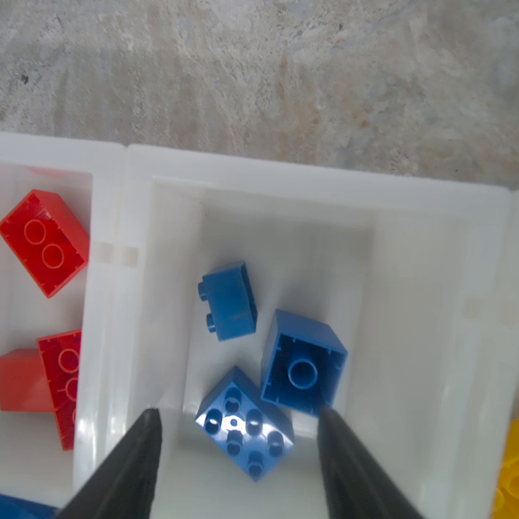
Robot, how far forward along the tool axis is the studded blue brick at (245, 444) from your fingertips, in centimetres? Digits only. 3.8
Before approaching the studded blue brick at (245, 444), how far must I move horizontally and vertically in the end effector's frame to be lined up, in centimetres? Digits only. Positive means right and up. [-0.1, -6.9]
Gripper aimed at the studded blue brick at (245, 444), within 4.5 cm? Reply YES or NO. NO
